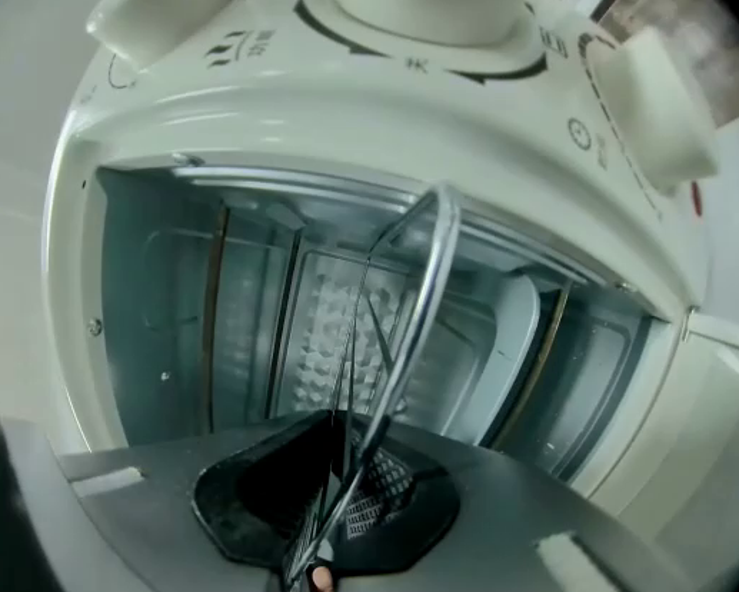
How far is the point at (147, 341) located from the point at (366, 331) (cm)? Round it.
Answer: 24
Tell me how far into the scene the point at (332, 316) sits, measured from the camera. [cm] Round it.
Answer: 28
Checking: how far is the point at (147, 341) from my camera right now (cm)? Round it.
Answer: 6
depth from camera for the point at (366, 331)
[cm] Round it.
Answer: 28
